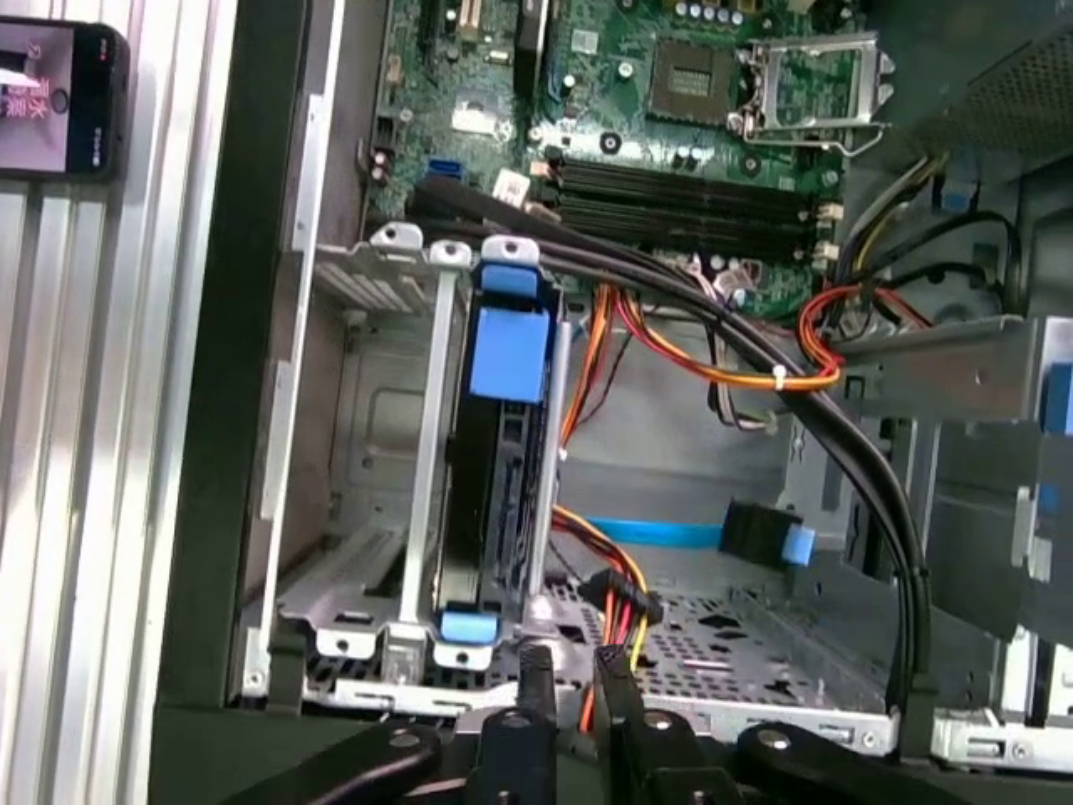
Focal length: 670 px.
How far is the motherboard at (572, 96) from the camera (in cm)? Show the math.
Physical size ≈ 24.4 cm
Endpoints: (386, 47), (842, 168)
Size in the image = √((842 - 386)² + (168 - 47)²) = 472 px
Distance from the camera = focal length × physical size / size in the image = 670 × 24.4 / 472 = 34.6 cm
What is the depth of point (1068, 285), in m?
0.325
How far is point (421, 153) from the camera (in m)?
0.335
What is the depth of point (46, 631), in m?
0.345
